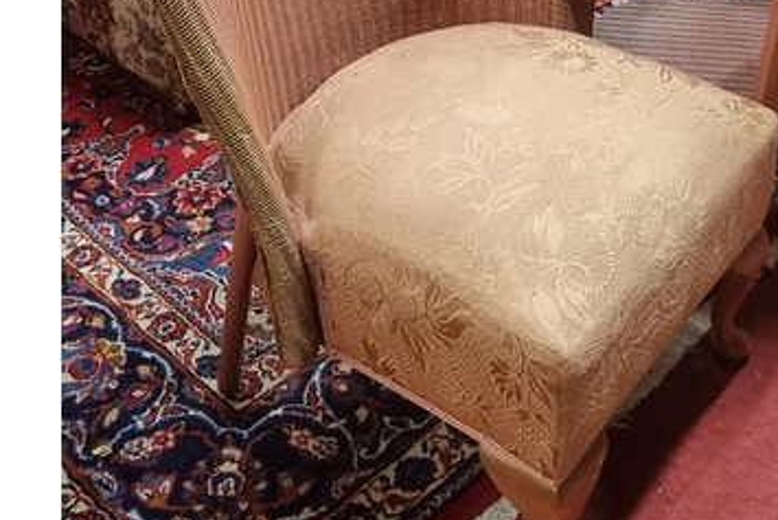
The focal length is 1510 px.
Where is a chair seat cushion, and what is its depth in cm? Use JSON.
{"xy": [518, 222], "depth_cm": 133.9}
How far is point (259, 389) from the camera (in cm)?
169.8
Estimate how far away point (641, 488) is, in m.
1.615
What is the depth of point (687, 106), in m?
1.496
